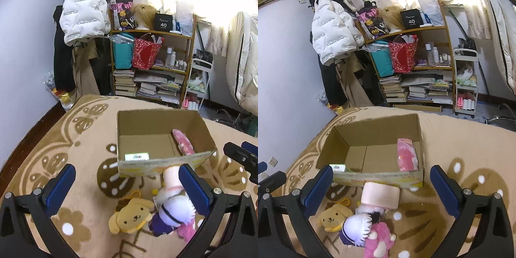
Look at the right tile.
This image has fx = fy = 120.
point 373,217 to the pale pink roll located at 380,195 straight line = 0.06 m
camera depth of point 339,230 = 0.22 m
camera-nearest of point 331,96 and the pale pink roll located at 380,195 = the pale pink roll located at 380,195
